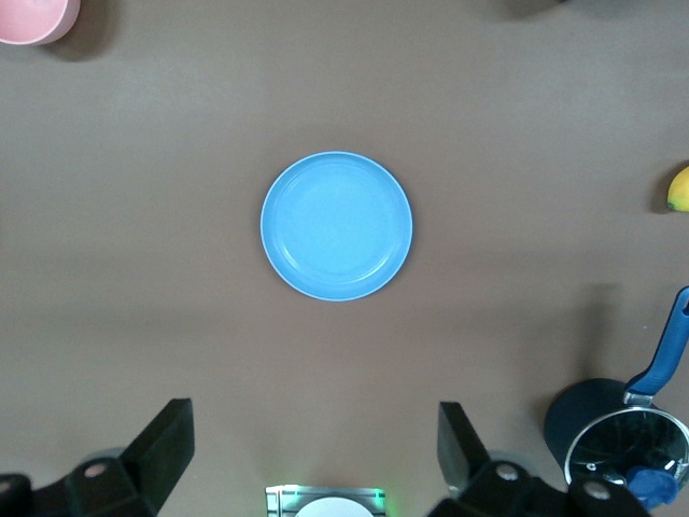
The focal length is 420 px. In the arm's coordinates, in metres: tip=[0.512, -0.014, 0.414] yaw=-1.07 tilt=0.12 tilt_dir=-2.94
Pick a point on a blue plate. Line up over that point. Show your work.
Blue plate: pixel (336, 225)
Spot straight below the gripper: (346, 233)
Gap right in the picture ≈ -0.014 m
Gap up in the picture ≈ 0.011 m
Picture right, in the arm's axes = (cos(yaw), sin(yaw)) = (cos(-1.07), sin(-1.07)) = (0.480, -0.877)
Picture up, in the arm's axes = (-sin(yaw), cos(yaw)) = (0.877, 0.480)
Move = gap right × picture right + gap up × picture up = -0.014 × (0.480, -0.877) + 0.011 × (0.877, 0.480) = (0.003, 0.018) m
New position = tip + move = (0.512, -0.014) + (0.003, 0.018) = (0.515, 0.004) m
Distance to move = √(0.003² + 0.018²) = 0.018 m
Lined up before moving (within 0.02 m)? 0.018 < 0.02, so yes
